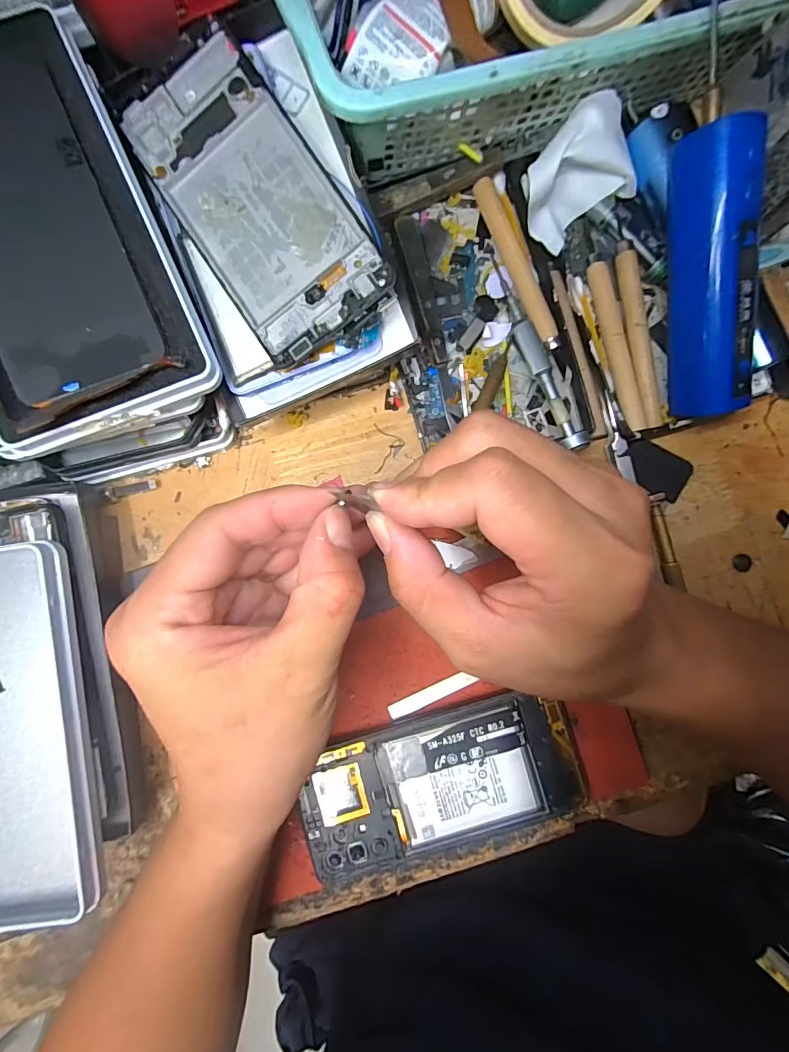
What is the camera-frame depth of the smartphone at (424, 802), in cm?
25.2
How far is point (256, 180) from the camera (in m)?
0.21
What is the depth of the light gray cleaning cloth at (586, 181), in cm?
24.7
